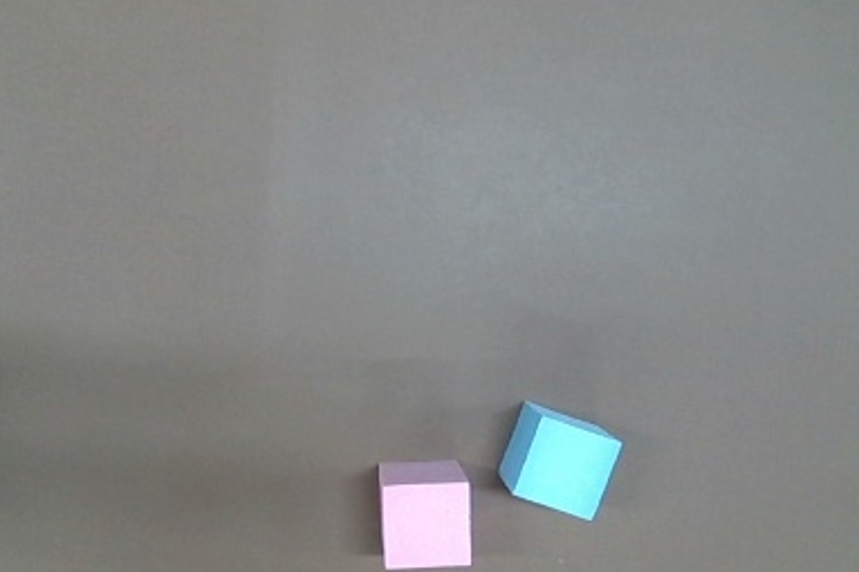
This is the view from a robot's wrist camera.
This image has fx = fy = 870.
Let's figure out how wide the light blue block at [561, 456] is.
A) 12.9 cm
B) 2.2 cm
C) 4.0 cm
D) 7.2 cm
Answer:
D)
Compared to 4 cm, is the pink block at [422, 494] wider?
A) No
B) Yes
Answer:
B)
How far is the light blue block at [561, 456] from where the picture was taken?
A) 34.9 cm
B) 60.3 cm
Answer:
B)
